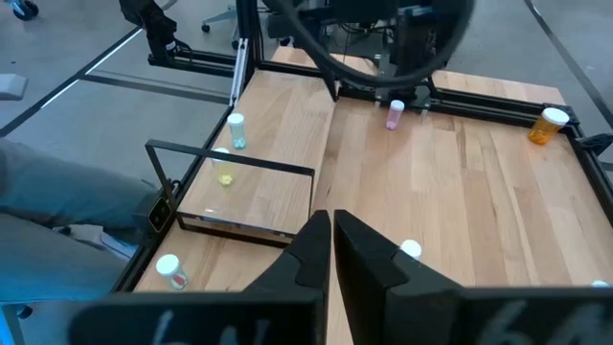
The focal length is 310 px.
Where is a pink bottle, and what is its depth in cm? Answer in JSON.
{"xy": [397, 105], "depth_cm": 63.0}
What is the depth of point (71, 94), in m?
2.20
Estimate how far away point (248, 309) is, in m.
0.03
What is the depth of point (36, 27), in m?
2.78
